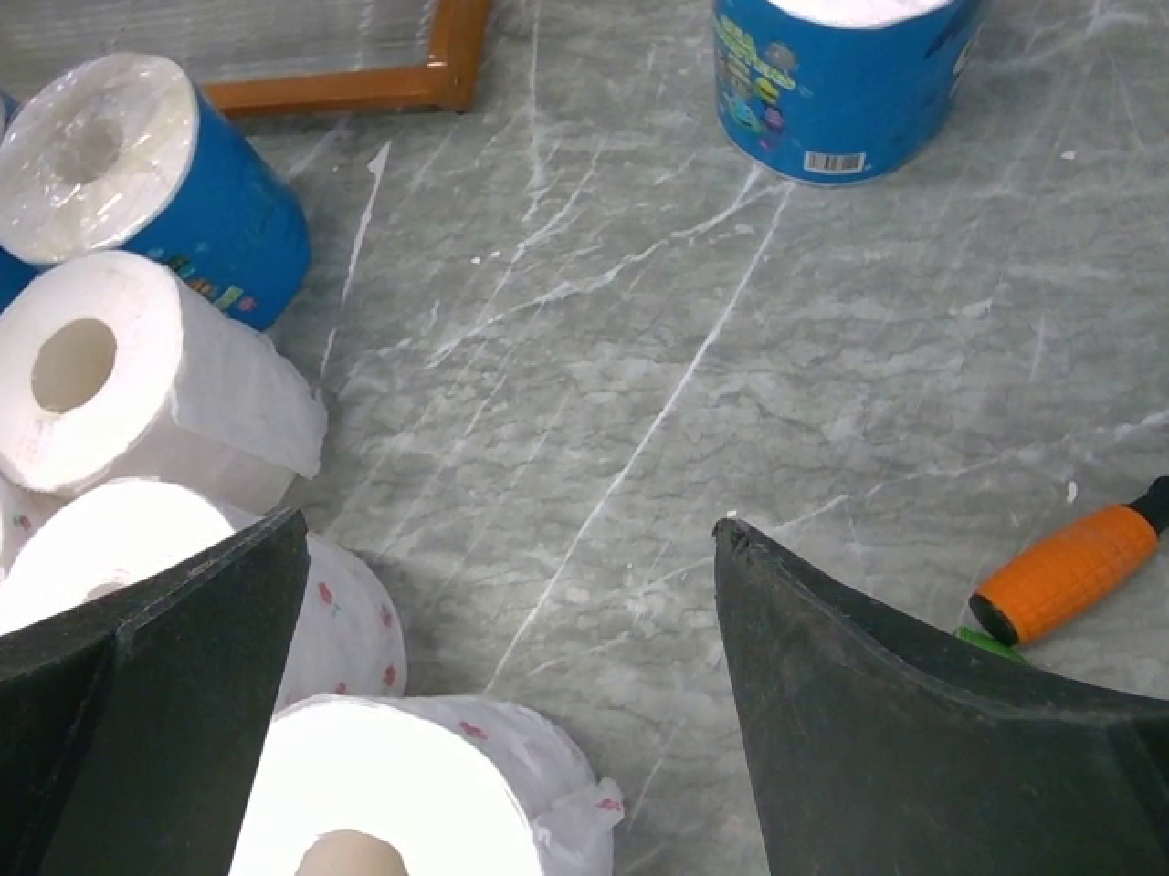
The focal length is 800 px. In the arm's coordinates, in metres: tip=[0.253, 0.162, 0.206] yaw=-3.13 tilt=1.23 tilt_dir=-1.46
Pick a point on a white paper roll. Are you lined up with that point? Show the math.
White paper roll: pixel (437, 785)
Going straight down, the gripper lands at: (651, 634)
Gap right in the picture ≈ -0.045 m
Gap up in the picture ≈ -0.050 m
Picture right, in the arm's axes = (cos(yaw), sin(yaw)) = (cos(-3.13), sin(-3.13)) = (-1.000, -0.012)
Picture up, in the arm's axes = (-sin(yaw), cos(yaw)) = (0.012, -1.000)
Move = gap right × picture right + gap up × picture up = -0.045 × (-1.000, -0.012) + (-0.050) × (0.012, -1.000) = (0.044, 0.051) m
Target = tip + move = (0.253, 0.162) + (0.044, 0.051) = (0.297, 0.213) m
Distance to move = √(0.044² + 0.051²) = 0.067 m
Lined up (within 0.02 m)? 0.067 ≥ 0.02, so no
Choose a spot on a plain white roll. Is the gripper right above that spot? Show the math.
Plain white roll: pixel (125, 387)
Going straight down, the gripper lands at: (651, 634)
Gap right in the picture ≈ -0.183 m
Gap up in the picture ≈ 0.085 m
Picture right, in the arm's axes = (cos(yaw), sin(yaw)) = (cos(-3.13), sin(-3.13)) = (-1.000, -0.012)
Picture up, in the arm's axes = (-sin(yaw), cos(yaw)) = (0.012, -1.000)
Move = gap right × picture right + gap up × picture up = -0.183 × (-1.000, -0.012) + 0.085 × (0.012, -1.000) = (0.184, -0.083) m
Target = tip + move = (0.253, 0.162) + (0.184, -0.083) = (0.437, 0.079) m
Distance to move = √(0.184² + (-0.083)²) = 0.202 m
Lined up (within 0.02 m)? 0.202 ≥ 0.02, so no
